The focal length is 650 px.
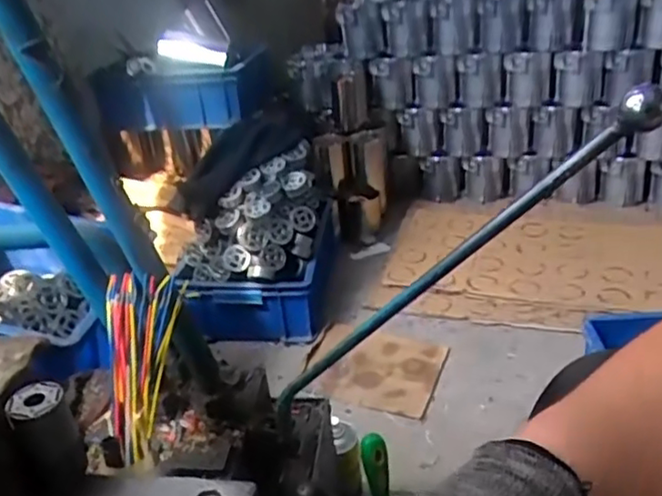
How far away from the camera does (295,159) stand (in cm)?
133.5

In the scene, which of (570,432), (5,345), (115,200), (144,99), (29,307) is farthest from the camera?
(144,99)

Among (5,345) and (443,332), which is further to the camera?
(443,332)

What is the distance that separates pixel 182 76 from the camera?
158.6 cm

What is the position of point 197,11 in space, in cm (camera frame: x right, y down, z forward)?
(-35.5, -63.2, 172.7)

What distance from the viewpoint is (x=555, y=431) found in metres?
0.301

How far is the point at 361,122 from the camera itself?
1.821 metres

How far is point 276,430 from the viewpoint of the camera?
638 mm

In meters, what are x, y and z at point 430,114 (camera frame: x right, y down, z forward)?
(0.284, -0.383, 1.849)

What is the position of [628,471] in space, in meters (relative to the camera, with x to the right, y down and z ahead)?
(0.139, 0.104, 0.301)

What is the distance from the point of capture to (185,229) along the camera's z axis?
5.006 feet

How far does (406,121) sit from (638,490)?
1.639 meters

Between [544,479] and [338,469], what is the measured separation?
605 mm

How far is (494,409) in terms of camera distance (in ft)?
3.646

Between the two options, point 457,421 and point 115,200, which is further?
point 457,421

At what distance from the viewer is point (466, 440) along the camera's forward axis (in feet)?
3.470

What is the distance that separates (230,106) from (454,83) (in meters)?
0.638

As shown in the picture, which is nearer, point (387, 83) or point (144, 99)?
point (144, 99)

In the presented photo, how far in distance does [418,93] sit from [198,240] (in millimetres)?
845

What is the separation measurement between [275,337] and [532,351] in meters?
0.507

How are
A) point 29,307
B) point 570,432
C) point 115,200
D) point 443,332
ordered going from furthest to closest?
point 443,332 > point 29,307 > point 115,200 > point 570,432

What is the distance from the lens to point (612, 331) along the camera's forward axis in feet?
3.473

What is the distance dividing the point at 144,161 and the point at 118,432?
1.332m
